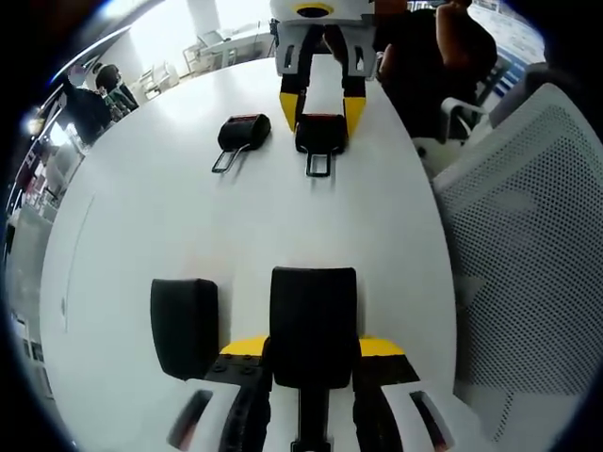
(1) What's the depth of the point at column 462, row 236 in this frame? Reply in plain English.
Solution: It's about 15cm away.
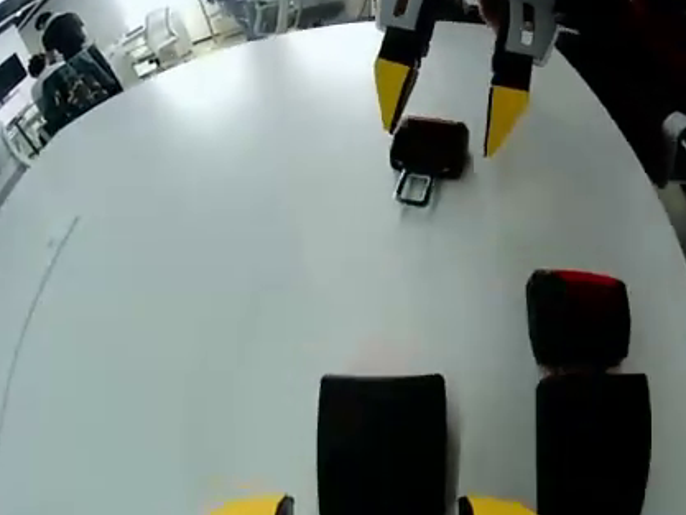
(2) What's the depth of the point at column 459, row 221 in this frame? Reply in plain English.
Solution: It's about 20cm away.
